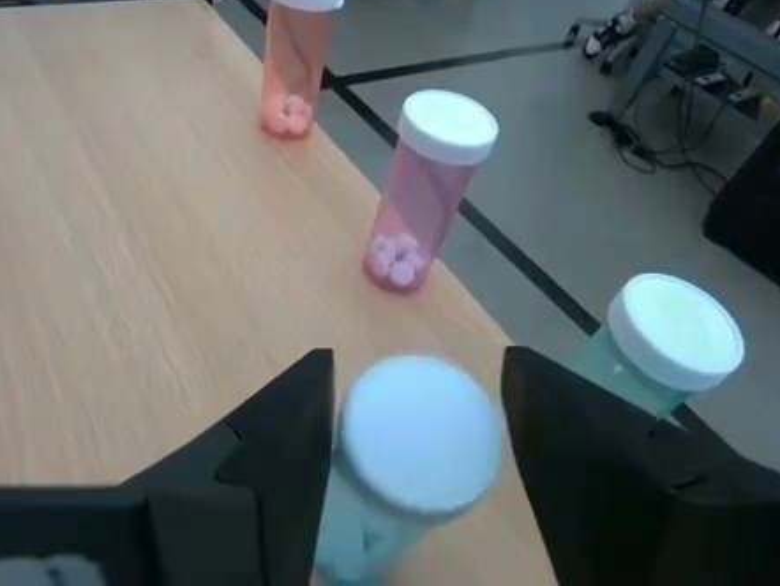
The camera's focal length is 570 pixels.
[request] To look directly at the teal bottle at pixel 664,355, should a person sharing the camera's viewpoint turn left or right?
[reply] right
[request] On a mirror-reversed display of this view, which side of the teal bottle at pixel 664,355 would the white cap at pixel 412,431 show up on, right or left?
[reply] right
